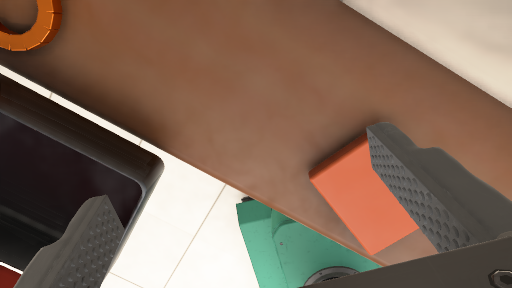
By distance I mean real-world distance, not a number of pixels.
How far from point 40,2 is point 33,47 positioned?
3.3 centimetres

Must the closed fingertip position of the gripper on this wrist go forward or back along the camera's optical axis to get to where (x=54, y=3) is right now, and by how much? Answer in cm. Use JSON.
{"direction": "forward", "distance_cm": 9.9}

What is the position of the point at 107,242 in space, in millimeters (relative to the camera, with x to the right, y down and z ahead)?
(-58, 38, 139)

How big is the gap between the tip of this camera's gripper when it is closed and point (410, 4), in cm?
10.6

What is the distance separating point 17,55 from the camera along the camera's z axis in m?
0.27

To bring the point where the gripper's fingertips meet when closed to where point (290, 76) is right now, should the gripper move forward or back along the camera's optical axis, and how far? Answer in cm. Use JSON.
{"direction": "forward", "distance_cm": 11.7}

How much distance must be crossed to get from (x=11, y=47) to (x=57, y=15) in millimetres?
42

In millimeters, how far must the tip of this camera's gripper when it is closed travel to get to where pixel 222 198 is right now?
1046

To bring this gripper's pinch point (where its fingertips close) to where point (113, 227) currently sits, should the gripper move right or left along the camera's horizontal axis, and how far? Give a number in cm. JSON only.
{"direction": "left", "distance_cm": 5.3}

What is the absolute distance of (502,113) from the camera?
27.1 cm

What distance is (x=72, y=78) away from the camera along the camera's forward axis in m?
0.28

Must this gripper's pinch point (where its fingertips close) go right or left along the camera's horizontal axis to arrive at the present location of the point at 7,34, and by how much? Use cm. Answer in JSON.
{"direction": "left", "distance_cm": 17.2}

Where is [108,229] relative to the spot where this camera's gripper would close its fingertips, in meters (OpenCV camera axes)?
(-0.053, 0.019, -0.008)

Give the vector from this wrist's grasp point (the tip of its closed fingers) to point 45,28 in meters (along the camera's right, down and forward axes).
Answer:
(-0.143, -0.098, 0.102)

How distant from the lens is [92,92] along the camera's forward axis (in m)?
0.28

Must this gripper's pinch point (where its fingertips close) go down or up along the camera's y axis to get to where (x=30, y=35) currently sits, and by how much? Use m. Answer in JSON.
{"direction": "up", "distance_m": 0.093}

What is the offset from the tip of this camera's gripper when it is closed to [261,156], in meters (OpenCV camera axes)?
(0.011, -0.005, 0.139)

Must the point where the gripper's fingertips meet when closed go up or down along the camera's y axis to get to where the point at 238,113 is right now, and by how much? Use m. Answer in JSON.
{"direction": "up", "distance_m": 0.039}

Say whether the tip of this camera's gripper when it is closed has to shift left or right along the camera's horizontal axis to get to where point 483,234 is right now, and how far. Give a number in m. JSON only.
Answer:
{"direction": "right", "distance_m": 0.058}
